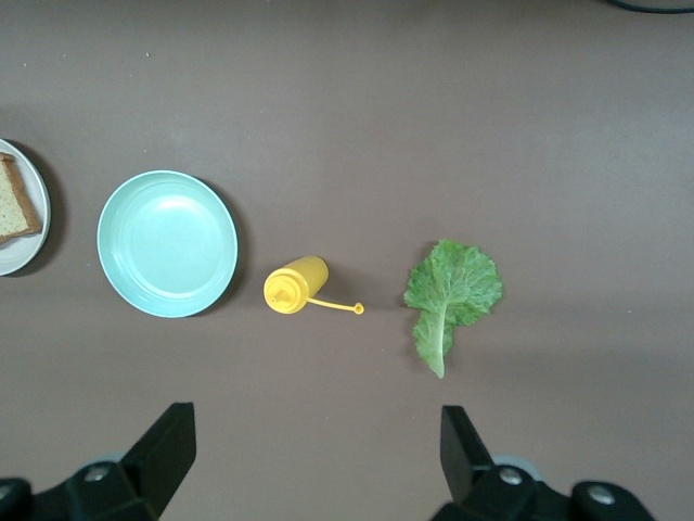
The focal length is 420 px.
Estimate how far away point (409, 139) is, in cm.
53.8
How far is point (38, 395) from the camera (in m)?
0.641
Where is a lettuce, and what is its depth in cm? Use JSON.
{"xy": [450, 292], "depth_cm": 53.5}
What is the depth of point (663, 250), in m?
0.524
